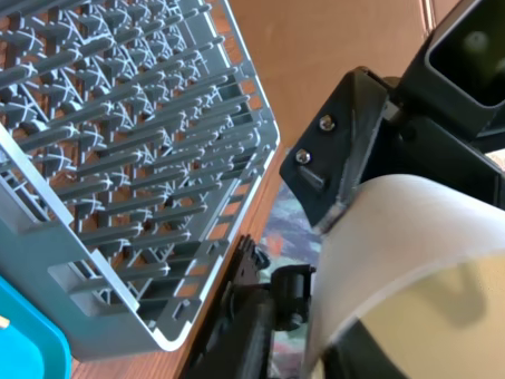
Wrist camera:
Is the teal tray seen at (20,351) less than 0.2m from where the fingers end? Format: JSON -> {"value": false}
